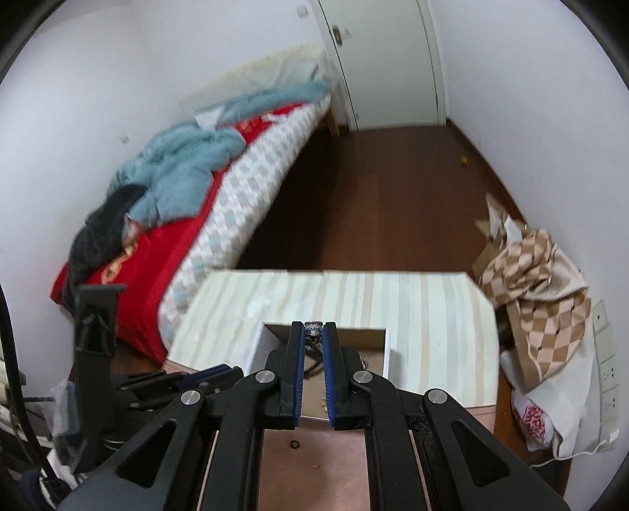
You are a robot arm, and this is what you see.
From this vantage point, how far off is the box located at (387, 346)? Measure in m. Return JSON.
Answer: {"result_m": 0.263}
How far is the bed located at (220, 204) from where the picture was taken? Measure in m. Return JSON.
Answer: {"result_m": 0.689}
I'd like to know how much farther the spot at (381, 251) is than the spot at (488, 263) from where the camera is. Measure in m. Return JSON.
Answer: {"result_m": 0.394}
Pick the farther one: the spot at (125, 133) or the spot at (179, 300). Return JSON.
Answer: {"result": "spot at (125, 133)"}
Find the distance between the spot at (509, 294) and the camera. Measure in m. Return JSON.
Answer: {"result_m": 0.472}
